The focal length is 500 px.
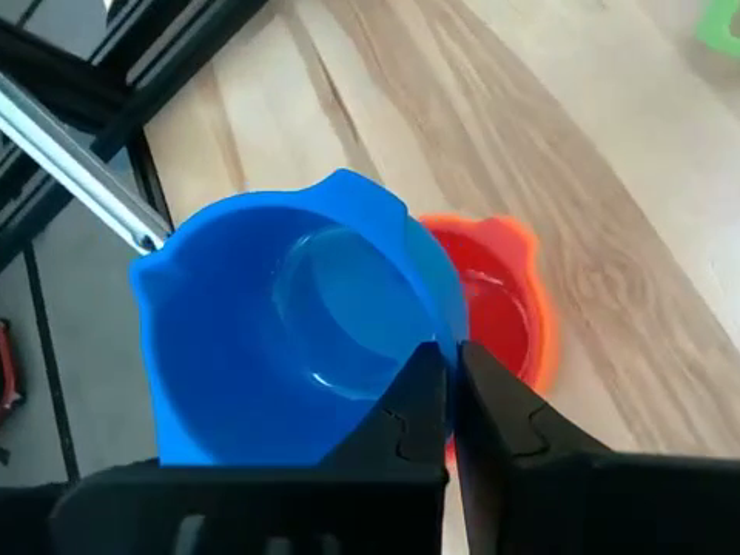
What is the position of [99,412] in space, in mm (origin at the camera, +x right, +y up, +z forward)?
(-855, -428, 1613)

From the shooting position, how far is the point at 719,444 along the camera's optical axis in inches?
6.52

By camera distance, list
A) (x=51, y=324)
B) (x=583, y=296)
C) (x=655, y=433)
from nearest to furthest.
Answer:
(x=655, y=433) < (x=583, y=296) < (x=51, y=324)

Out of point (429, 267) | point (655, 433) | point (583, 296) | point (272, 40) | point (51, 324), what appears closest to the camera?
point (429, 267)

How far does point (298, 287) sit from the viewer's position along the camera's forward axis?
0.141 meters

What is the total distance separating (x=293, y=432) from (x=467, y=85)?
18.1 cm

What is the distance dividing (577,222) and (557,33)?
3.40 inches

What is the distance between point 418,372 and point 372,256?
0.049 metres

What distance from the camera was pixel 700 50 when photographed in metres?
0.185

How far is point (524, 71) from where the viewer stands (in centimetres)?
22.2

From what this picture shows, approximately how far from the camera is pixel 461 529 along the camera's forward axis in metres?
0.208

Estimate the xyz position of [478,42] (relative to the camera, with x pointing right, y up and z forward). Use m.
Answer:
(0.052, 0.112, 0.235)

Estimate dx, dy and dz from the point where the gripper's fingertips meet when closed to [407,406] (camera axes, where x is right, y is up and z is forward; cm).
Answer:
(-1.0, 0.0, -3.4)

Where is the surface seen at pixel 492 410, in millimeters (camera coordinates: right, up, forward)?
(18, -20, 72)

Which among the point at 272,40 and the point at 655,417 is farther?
the point at 272,40

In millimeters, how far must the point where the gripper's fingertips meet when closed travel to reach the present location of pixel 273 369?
53

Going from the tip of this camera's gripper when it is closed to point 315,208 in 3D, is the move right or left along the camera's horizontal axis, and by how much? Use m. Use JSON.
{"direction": "left", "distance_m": 0.027}

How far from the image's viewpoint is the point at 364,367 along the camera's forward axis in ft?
0.462

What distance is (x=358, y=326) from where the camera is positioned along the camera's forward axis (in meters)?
0.140

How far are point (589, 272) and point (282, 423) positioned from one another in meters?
0.134

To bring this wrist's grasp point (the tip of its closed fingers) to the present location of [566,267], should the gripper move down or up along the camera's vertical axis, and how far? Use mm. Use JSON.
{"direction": "up", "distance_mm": 23}

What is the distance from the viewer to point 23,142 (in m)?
0.296

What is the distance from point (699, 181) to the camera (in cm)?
18.0

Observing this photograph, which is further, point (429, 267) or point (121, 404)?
point (121, 404)

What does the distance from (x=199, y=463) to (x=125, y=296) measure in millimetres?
1664

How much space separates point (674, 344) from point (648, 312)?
1.5 cm

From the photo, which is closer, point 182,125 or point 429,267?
point 429,267
